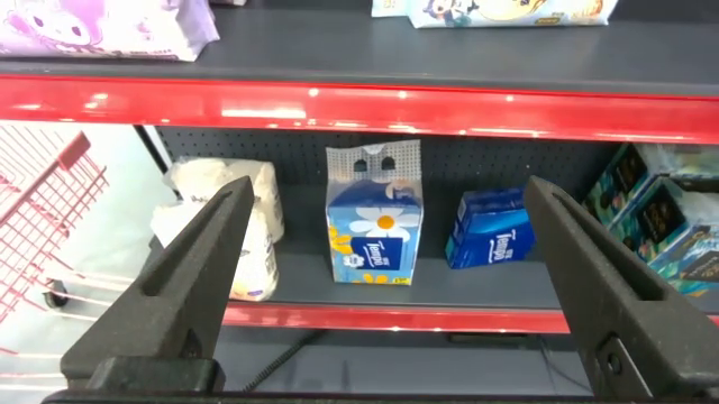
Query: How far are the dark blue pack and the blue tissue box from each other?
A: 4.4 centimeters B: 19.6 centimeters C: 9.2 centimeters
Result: B
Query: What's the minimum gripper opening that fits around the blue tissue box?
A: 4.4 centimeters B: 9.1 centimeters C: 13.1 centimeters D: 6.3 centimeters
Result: C
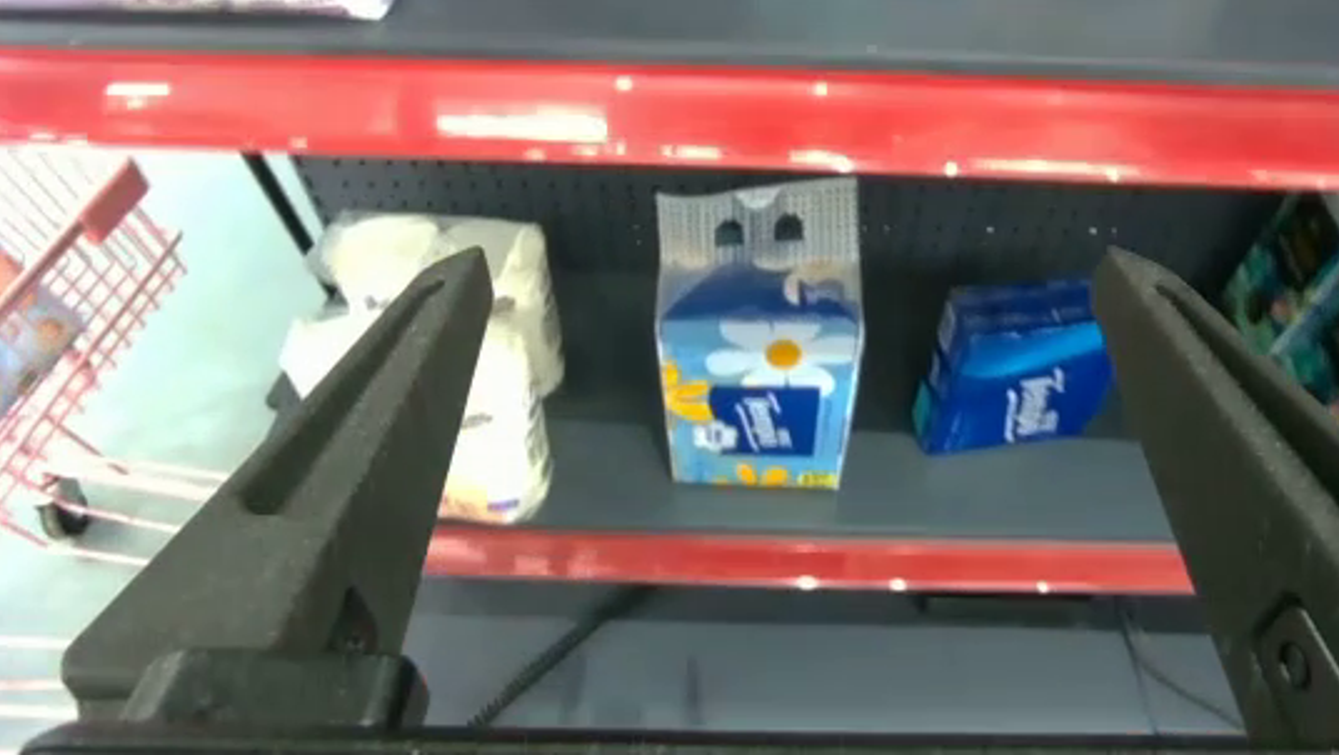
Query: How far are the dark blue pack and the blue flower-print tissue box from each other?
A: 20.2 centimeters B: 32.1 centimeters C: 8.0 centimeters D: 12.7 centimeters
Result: A
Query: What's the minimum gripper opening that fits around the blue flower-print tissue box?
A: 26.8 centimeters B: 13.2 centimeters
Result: B
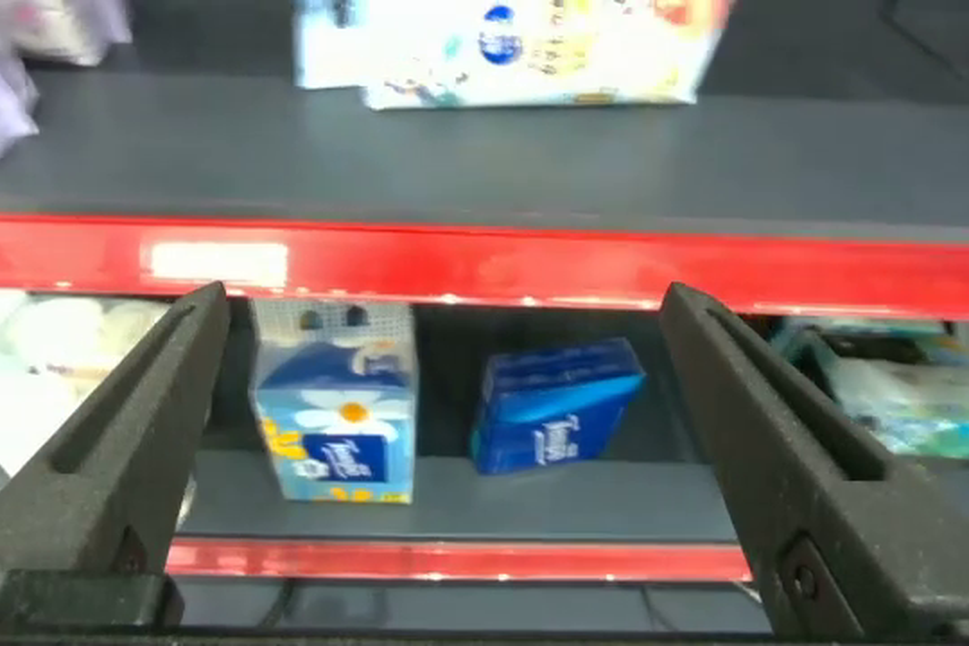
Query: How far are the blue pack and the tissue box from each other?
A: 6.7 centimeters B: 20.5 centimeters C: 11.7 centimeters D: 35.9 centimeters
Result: B
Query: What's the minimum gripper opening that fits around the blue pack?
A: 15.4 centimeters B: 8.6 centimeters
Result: A
